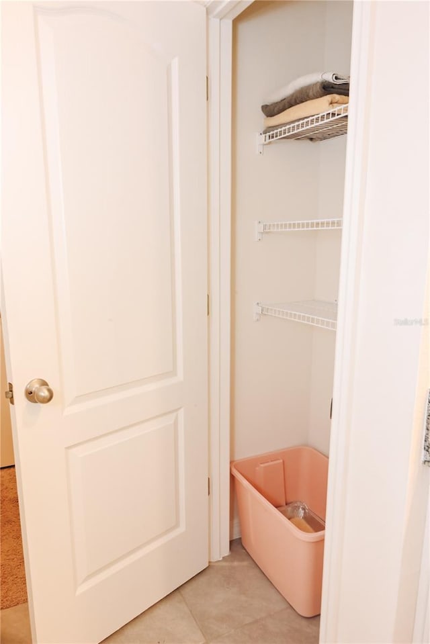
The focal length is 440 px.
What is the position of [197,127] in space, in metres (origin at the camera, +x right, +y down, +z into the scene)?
(-0.06, -0.66, 1.47)

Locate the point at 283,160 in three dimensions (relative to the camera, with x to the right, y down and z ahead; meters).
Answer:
(0.29, -0.67, 1.81)

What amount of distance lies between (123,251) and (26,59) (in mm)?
544

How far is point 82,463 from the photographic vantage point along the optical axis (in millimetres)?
1349

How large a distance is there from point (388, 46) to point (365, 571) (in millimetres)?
1161

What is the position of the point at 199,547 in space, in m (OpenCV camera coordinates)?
(-0.06, 0.91, 1.76)

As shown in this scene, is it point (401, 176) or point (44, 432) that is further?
point (44, 432)

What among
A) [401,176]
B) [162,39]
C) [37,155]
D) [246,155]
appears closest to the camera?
[401,176]

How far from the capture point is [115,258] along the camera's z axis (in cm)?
134

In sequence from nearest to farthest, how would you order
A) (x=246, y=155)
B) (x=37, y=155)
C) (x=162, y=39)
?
(x=37, y=155), (x=162, y=39), (x=246, y=155)

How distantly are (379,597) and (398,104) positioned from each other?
1.07 metres

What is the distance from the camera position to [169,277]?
4.90ft

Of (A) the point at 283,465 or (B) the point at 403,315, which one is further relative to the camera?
(A) the point at 283,465

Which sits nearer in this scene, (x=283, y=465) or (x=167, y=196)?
(x=167, y=196)

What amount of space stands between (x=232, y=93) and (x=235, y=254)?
2.00 ft

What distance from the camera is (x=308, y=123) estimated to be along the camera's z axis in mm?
1552

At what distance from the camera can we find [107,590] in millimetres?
1468

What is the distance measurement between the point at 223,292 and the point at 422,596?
1108 millimetres

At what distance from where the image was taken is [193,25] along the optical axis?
142 centimetres

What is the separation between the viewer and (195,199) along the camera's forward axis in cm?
151

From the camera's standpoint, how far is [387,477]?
957mm

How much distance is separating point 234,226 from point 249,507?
1151mm

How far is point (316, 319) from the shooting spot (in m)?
1.59
